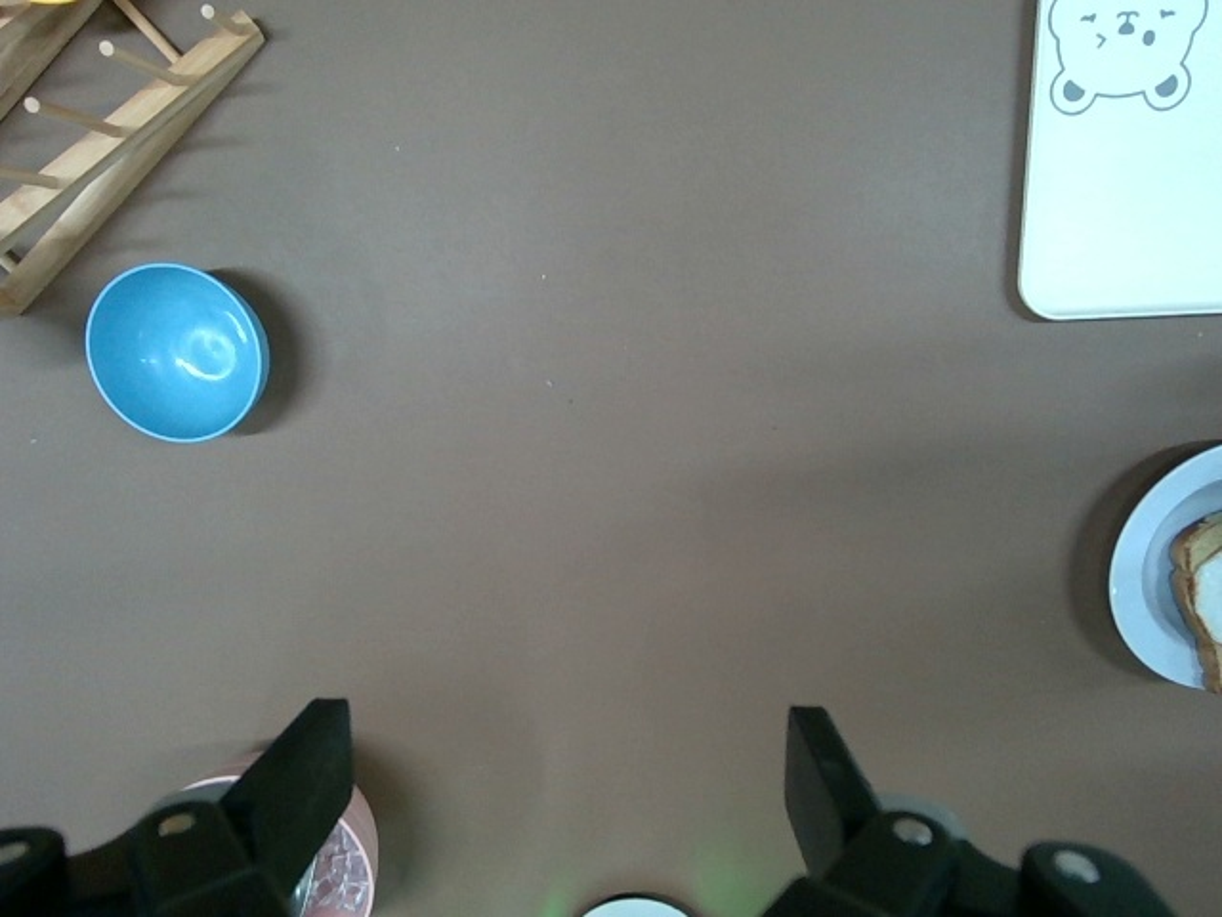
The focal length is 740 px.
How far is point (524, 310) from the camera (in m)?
0.603
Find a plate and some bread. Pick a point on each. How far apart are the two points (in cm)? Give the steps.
Plate: at (1148, 616), depth ≈ 62.1 cm
Bread: at (1186, 572), depth ≈ 59.5 cm
Difference in the image plane ≈ 4.3 cm
Depth difference = 62.1 - 59.5 = 2.6 cm
Total distance = √(difference in the image plane² + depth difference²) = √(4.3² + 2.6²) = 5.0 cm
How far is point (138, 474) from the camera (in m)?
0.634
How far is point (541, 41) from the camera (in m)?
0.562
